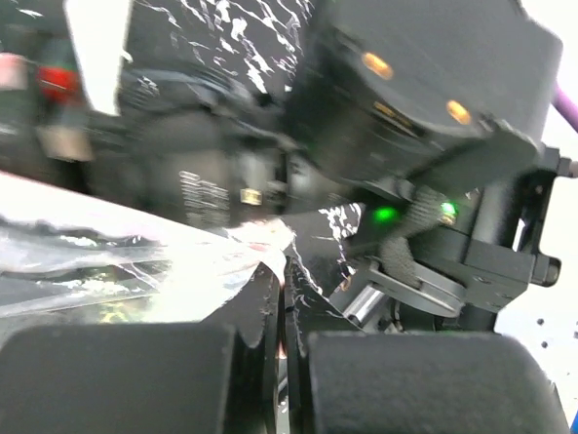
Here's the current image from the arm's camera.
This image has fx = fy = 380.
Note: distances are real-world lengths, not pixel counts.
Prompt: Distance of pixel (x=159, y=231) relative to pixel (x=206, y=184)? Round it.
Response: Approx. 1in

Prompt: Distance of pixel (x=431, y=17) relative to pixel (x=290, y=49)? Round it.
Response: Approx. 13in

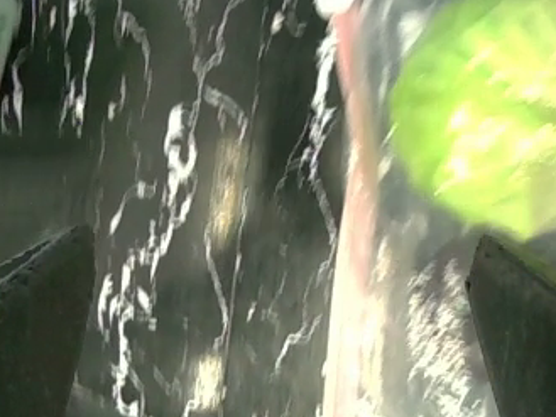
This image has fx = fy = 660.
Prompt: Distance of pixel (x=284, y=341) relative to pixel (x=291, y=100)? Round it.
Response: Approx. 5in

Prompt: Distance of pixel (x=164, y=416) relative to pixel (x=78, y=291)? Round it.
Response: Approx. 12in

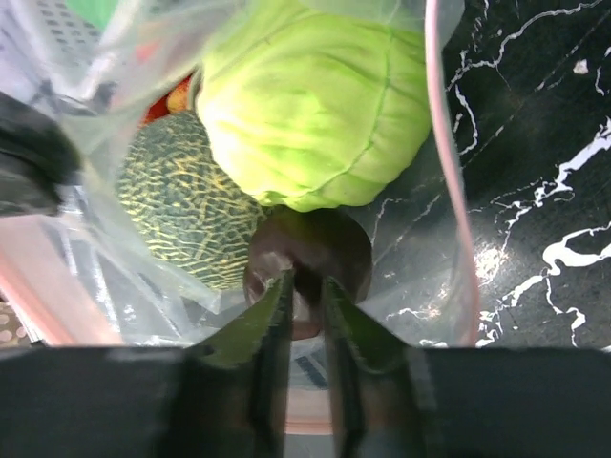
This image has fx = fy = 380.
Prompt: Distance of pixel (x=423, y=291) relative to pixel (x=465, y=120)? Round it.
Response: Approx. 5in

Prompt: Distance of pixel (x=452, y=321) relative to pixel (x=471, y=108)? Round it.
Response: Approx. 6in

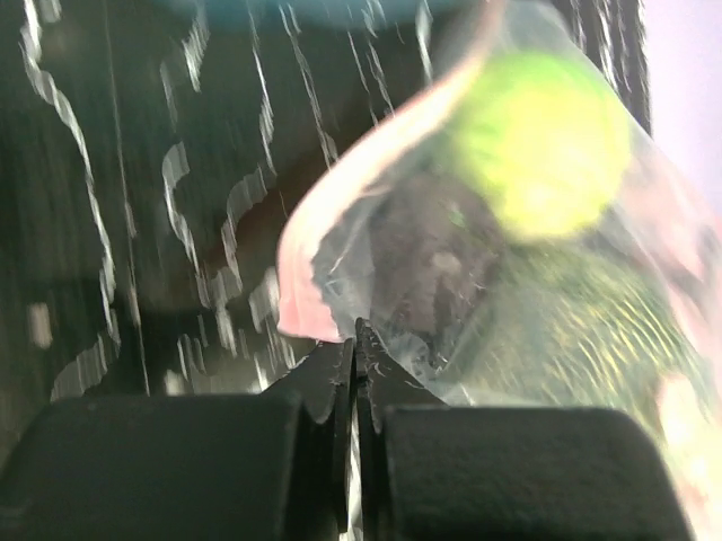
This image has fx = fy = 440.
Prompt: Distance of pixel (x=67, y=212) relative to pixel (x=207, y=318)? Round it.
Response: Approx. 2in

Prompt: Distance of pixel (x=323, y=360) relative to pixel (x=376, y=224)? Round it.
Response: Approx. 5in

